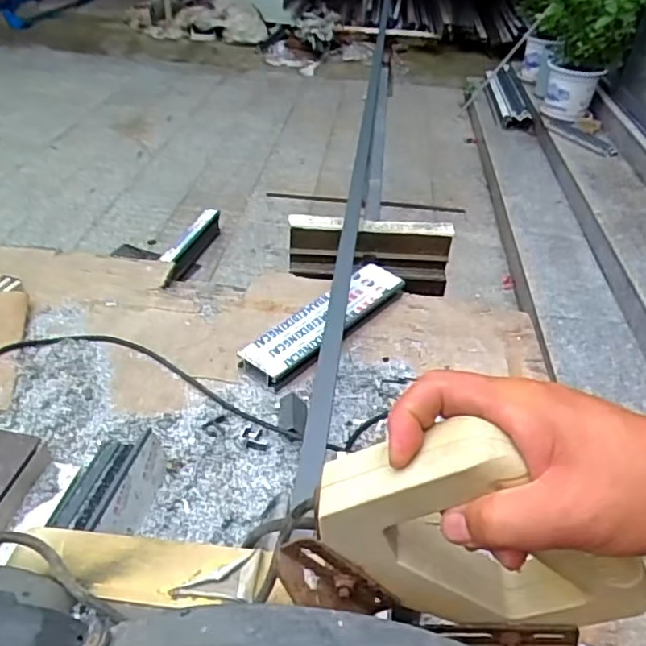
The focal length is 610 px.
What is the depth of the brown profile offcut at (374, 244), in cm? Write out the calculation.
Edges: (288, 251), (448, 260)
Physical size ≈ 30.4 cm
Size in pixels = √((448 − 288)² + (260 − 251)²) = 160 px
Depth = focal length × physical size / size in pixels = 610 × 30.4 / 160 = 115.9 cm
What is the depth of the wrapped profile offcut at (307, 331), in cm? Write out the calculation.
Edges: (257, 374), (388, 271)
Physical size ≈ 27.2 cm
Size in pixels = √((388 − 257)² + (374 − 271)²) = 167 px
Depth = focal length × physical size / size in pixels = 610 × 27.2 / 167 = 99.4 cm
